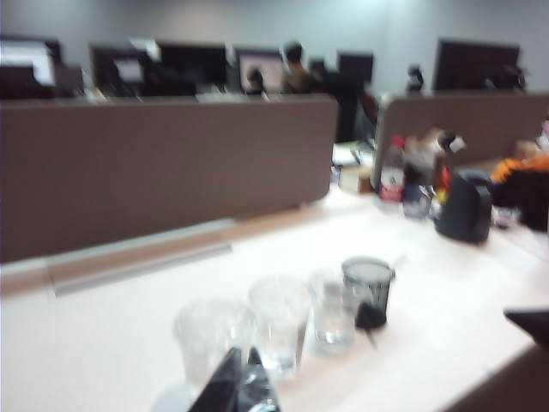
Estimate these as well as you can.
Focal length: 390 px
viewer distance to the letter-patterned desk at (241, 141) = No letter-patterned desk in this image
sensor-to-point (30, 162) distance = 74.9 centimeters
depth at the large coffee cup at (211, 339) = 41.8 centimeters
